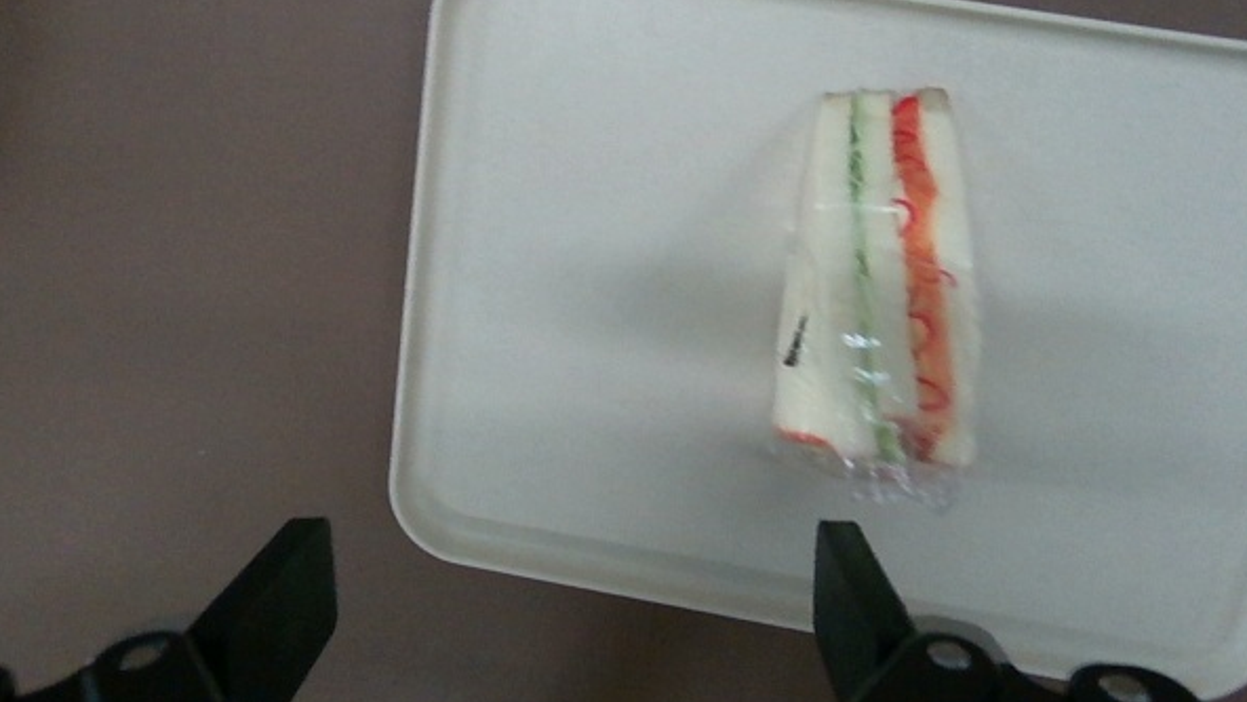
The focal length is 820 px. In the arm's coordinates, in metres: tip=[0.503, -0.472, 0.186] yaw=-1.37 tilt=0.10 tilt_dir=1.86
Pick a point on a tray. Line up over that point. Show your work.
Tray: at (597, 281)
Spot straight below the gripper: (656, 316)
Error right in the picture ≈ -0.024 m
Error up in the picture ≈ 0.015 m
Picture right, in the arm's axes = (cos(yaw), sin(yaw)) = (cos(-1.37), sin(-1.37)) = (0.199, -0.980)
Picture up, in the arm's axes = (-sin(yaw), cos(yaw)) = (0.980, 0.199)
Move = error right × picture right + error up × picture up = -0.024 × (0.199, -0.980) + 0.015 × (0.980, 0.199) = (0.010, 0.027) m
New position = tip + move = (0.503, -0.472) + (0.010, 0.027) = (0.513, -0.445) m
Distance to move = √(0.010² + 0.027²) = 0.029 m
Lined up before moving (within 0.02 m)? 0.029 ≥ 0.02, so no
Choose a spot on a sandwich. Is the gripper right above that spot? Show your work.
Sandwich: at (885, 289)
Spot straight below the gripper: (656, 316)
Error right in the picture ≈ 0.082 m
Error up in the picture ≈ 0.025 m
Picture right, in the arm's axes = (cos(yaw), sin(yaw)) = (cos(-1.37), sin(-1.37)) = (0.199, -0.980)
Picture up, in the arm's axes = (-sin(yaw), cos(yaw)) = (0.980, 0.199)
Move = error right × picture right + error up × picture up = 0.082 × (0.199, -0.980) + 0.025 × (0.980, 0.199) = (0.041, -0.075) m
New position = tip + move = (0.503, -0.472) + (0.041, -0.075) = (0.544, -0.547) m
Distance to move = √(0.041² + (-0.075)²) = 0.085 m
Lined up (within 0.02 m)? 0.085 ≥ 0.02, so no
